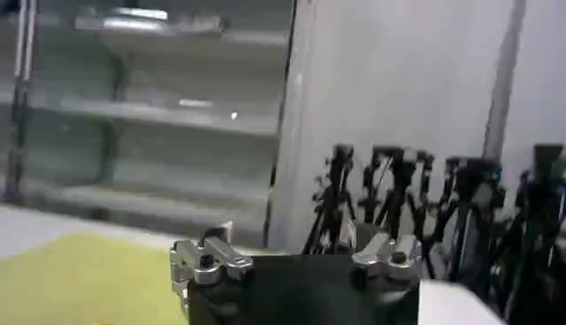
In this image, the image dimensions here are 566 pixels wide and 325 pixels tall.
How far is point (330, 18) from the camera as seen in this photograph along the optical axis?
1.539 meters

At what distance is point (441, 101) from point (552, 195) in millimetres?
679

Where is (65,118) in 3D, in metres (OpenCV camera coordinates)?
(-0.909, -0.203, 1.194)

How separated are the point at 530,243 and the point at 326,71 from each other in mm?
1167

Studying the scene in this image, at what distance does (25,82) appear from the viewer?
1064 mm

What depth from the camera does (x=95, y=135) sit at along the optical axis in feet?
4.479

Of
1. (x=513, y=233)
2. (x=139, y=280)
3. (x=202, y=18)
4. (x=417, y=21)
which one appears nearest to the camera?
(x=139, y=280)

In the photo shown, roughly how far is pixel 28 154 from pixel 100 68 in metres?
0.508

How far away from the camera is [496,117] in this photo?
5.021 feet

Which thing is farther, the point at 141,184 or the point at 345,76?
the point at 345,76

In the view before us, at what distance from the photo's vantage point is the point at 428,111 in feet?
5.140

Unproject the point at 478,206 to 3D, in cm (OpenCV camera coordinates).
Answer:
(76.4, 15.1, 115.3)

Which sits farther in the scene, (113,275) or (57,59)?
(57,59)

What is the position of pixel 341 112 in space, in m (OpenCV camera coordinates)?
(0.299, -0.300, 1.586)

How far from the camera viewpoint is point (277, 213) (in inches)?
42.17

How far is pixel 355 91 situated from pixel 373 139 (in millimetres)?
276

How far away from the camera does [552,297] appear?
3.446 feet

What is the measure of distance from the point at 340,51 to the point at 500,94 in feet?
2.844

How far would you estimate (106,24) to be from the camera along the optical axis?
1.253 meters

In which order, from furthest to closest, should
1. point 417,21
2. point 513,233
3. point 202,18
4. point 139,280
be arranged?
point 417,21 > point 202,18 > point 513,233 > point 139,280

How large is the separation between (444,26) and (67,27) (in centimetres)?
174.4

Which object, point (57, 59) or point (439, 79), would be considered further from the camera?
point (439, 79)

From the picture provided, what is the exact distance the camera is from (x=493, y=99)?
1.526m
